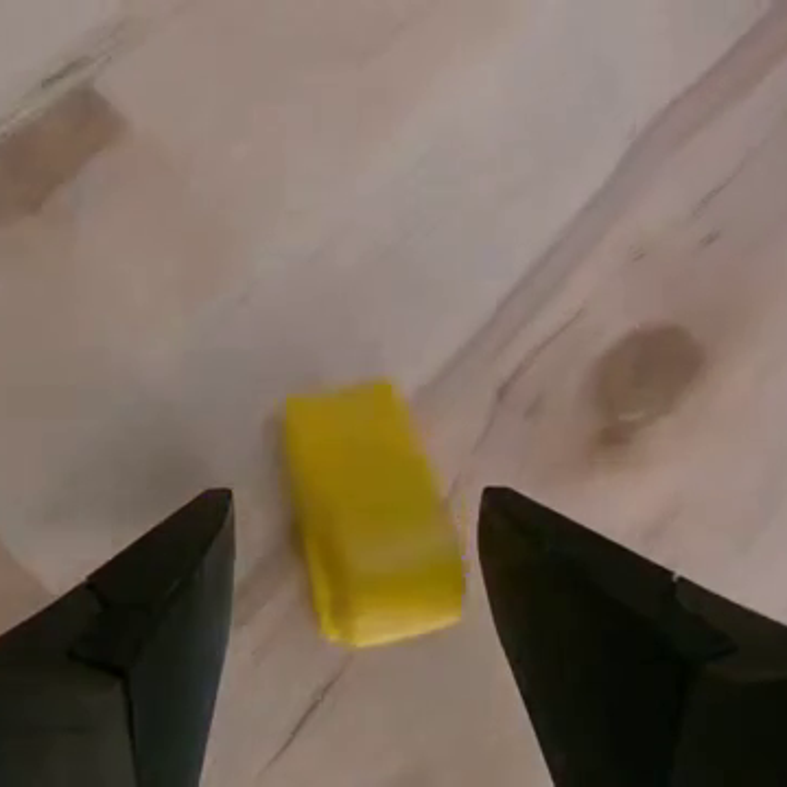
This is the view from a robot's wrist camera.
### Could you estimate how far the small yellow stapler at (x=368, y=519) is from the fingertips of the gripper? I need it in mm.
4 mm

